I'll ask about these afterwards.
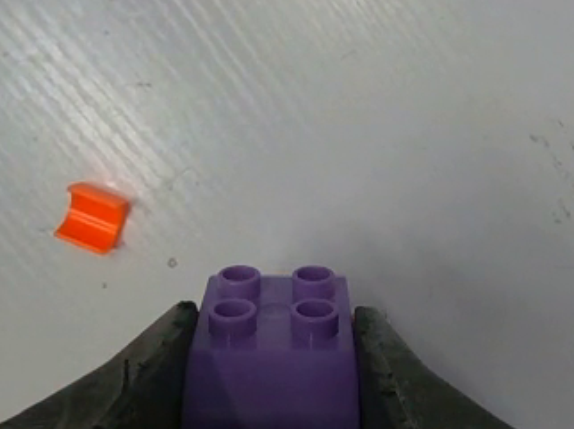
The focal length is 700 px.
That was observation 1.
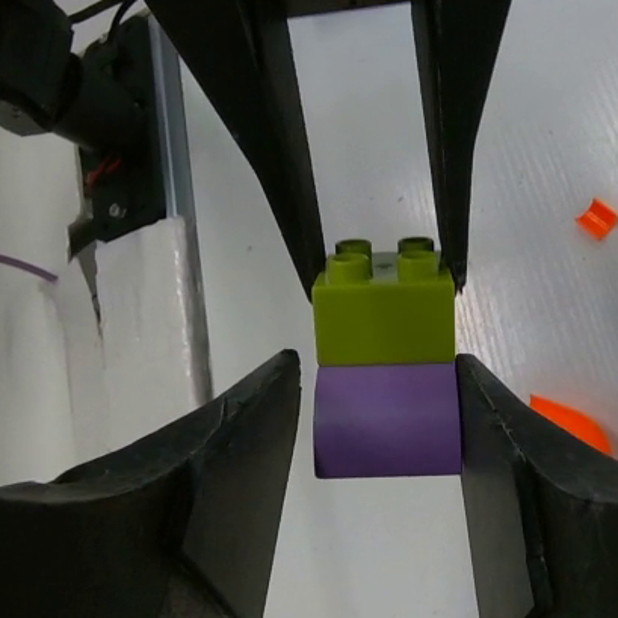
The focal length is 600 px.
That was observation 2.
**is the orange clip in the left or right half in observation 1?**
Left

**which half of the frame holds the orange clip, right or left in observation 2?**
Right

